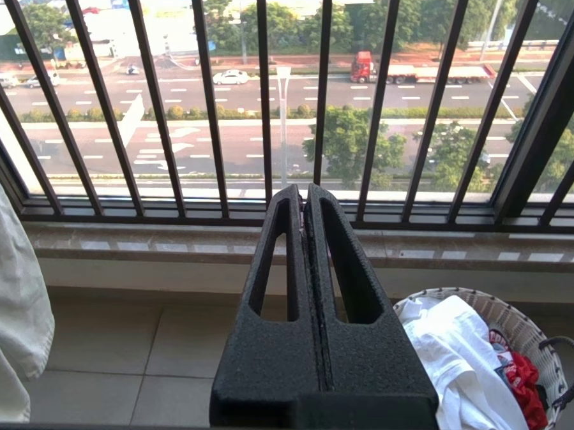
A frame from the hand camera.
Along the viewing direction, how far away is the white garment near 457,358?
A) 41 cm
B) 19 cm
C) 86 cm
C)

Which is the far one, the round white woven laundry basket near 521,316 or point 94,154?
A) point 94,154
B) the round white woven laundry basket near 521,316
A)

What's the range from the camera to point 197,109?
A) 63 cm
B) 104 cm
B)

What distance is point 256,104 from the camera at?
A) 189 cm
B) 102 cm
B)

